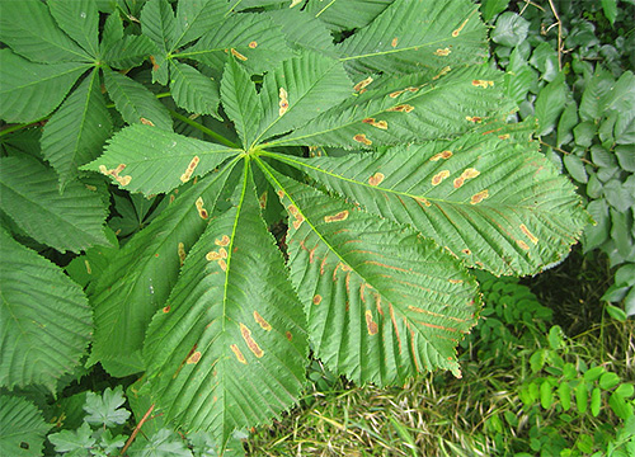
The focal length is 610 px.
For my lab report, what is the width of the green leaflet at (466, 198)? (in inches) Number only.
2.9
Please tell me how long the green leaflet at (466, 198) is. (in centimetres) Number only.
19.0
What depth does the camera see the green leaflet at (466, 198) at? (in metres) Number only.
0.371
